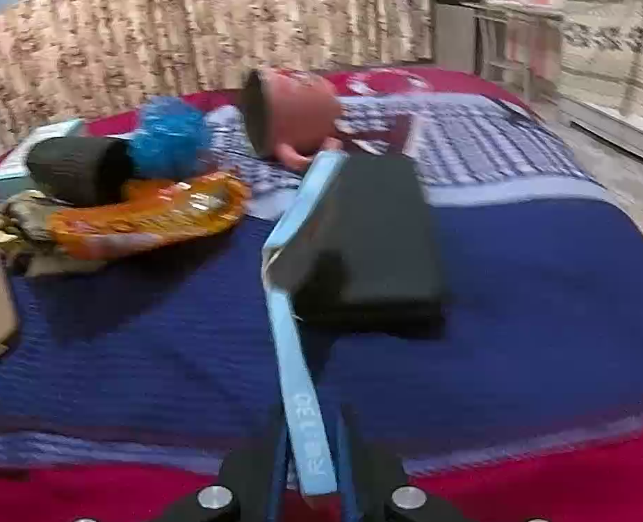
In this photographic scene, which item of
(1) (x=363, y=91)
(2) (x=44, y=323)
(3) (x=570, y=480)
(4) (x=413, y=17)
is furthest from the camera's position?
(4) (x=413, y=17)

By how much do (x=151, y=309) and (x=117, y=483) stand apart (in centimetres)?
10.4

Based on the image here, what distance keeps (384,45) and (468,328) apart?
112.01 inches

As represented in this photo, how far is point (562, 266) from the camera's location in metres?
0.218

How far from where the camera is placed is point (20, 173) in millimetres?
316

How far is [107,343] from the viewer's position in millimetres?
202

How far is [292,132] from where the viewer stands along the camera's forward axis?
1.059ft

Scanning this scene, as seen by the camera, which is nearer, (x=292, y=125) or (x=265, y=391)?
(x=265, y=391)

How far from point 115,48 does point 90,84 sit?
233 mm

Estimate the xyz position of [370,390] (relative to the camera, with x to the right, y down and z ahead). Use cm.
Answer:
(2.0, 5.3, 17.0)

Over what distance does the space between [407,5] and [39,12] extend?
220.7cm

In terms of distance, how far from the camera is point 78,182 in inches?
10.19

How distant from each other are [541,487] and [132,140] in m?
0.317

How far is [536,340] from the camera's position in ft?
0.594

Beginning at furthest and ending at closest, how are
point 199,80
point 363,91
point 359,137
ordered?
point 199,80 > point 363,91 > point 359,137

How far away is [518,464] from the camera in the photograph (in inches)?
5.18

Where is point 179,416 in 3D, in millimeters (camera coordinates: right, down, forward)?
(-60, 66, 167)

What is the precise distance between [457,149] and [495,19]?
2.361m

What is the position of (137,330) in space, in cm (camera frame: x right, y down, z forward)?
(-9.6, 3.5, 20.8)

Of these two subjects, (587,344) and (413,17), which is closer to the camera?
(587,344)

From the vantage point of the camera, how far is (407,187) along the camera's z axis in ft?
0.870

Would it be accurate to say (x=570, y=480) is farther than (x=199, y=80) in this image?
No

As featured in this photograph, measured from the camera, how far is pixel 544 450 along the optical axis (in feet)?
0.439
